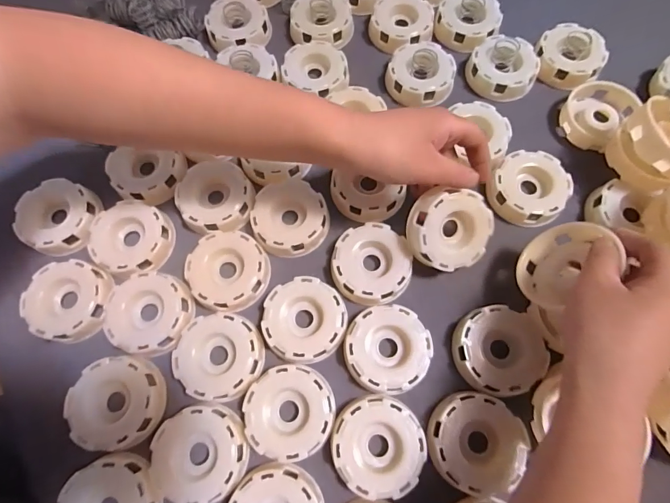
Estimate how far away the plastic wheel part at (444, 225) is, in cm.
31.3
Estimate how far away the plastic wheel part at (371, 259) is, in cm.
32.6
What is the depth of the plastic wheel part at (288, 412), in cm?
28.9
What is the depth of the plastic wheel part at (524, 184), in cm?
34.6
